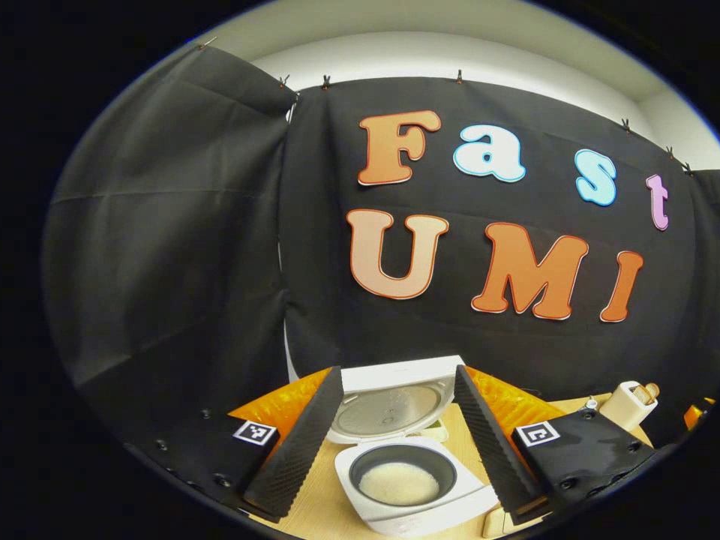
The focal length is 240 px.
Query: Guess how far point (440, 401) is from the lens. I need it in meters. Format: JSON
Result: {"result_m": 0.372}
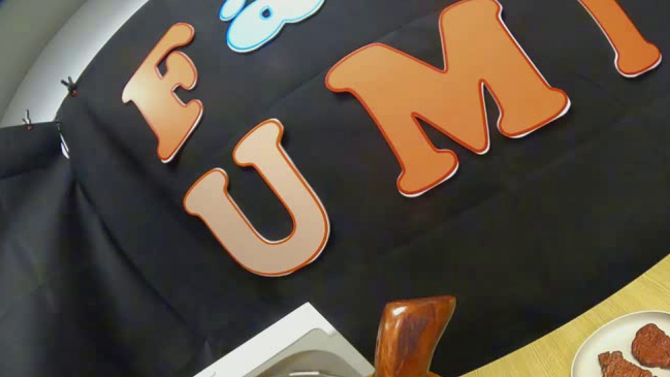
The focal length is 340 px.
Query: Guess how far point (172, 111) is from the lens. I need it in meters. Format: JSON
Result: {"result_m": 0.701}
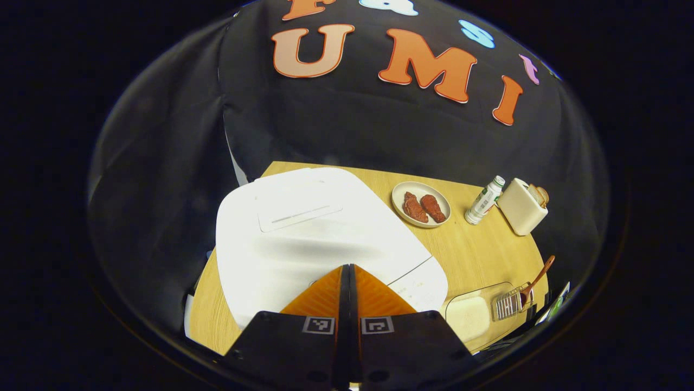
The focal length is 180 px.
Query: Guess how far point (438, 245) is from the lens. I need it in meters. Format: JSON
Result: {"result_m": 0.360}
